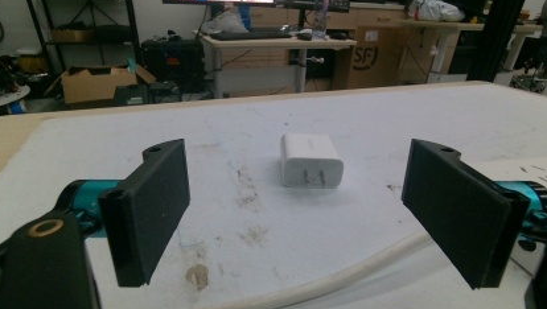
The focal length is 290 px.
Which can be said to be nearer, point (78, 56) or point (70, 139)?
point (70, 139)

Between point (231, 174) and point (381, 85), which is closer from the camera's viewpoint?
point (231, 174)

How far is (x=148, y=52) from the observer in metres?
2.50

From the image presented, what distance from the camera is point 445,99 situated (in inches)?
18.92

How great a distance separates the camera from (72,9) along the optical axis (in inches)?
96.65

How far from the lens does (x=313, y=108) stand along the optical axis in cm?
40.8

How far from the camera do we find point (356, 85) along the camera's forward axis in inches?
102.26

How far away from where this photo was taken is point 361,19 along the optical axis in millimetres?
2678

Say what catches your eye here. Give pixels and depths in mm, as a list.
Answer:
- white charger (311, 159): 219 mm

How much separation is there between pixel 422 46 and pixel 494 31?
1512 mm

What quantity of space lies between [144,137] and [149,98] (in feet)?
4.51

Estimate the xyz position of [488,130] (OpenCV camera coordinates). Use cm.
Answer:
(27.5, -3.1, 36.6)

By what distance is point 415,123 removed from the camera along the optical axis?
1.228 feet

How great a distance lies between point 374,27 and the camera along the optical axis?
2.42m

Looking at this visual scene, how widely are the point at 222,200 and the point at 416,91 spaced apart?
0.45 metres

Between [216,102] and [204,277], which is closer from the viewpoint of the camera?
[204,277]

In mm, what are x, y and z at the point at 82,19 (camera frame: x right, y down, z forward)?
(-1692, -1200, 2499)

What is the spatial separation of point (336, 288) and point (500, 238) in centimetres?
10.0
